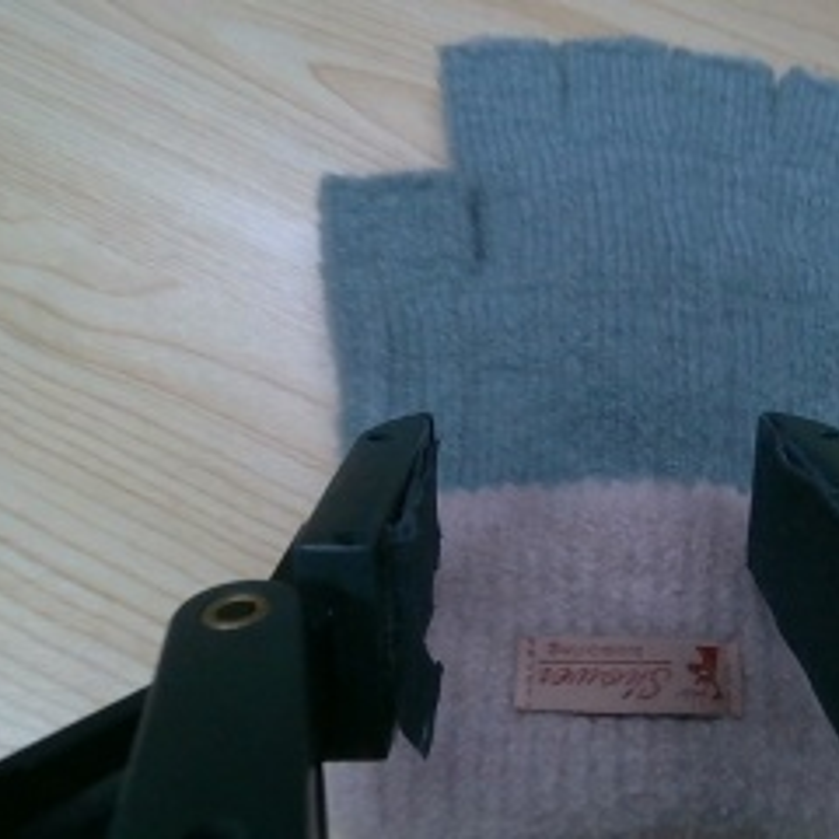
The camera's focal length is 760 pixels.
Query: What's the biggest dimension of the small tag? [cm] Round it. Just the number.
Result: 3
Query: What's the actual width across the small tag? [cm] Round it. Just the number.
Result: 1
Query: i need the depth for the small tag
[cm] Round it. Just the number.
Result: 11
